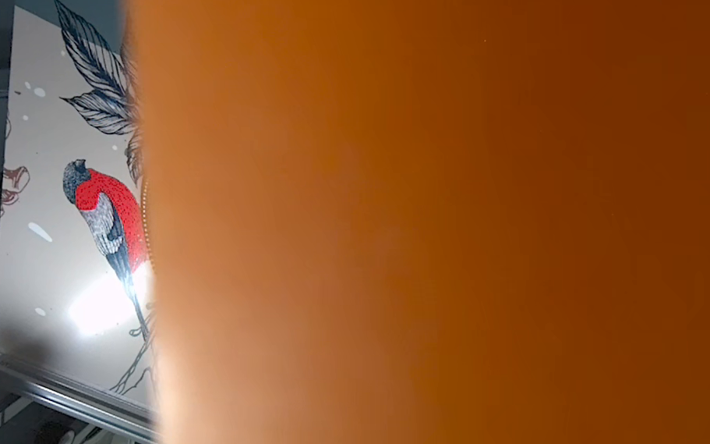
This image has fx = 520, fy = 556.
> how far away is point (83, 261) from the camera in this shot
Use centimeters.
77.6
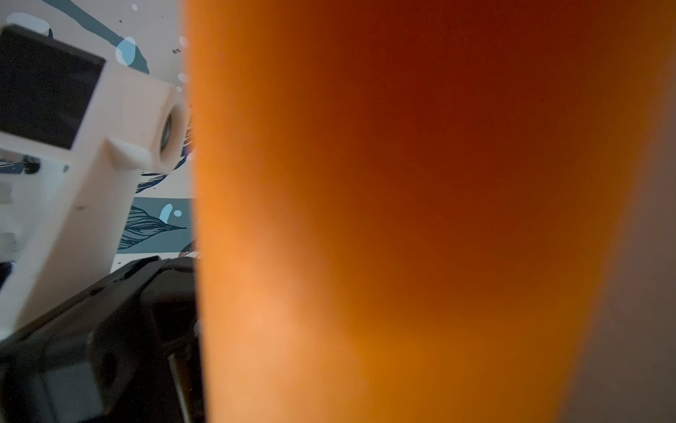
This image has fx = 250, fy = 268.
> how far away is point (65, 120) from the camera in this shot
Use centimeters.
7.2
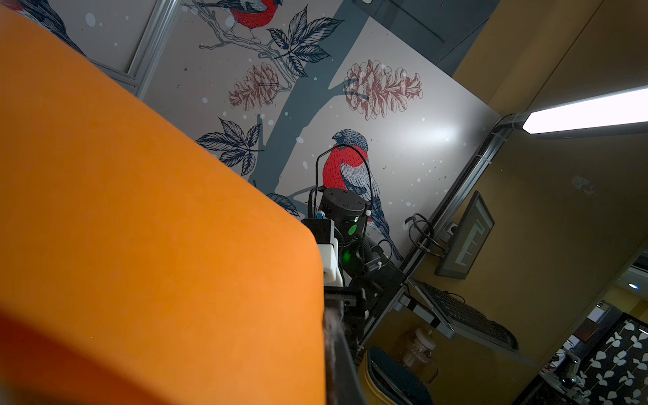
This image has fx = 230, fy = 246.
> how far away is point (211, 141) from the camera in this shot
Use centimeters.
73.1
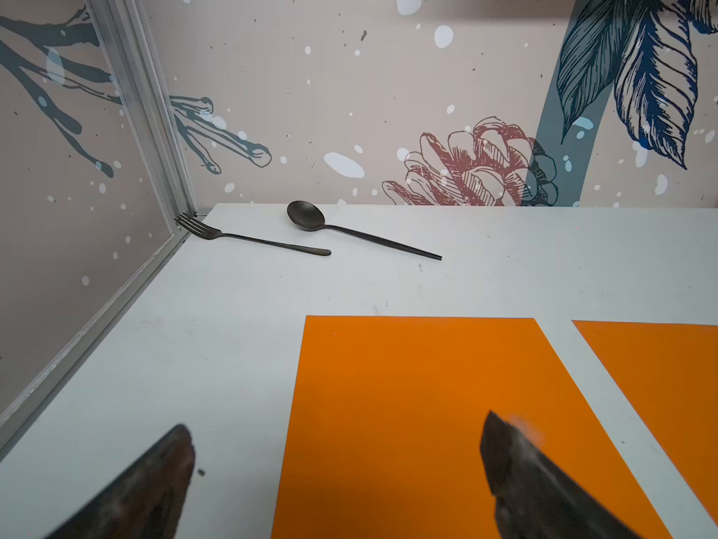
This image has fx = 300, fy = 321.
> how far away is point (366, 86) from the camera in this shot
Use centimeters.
40.9
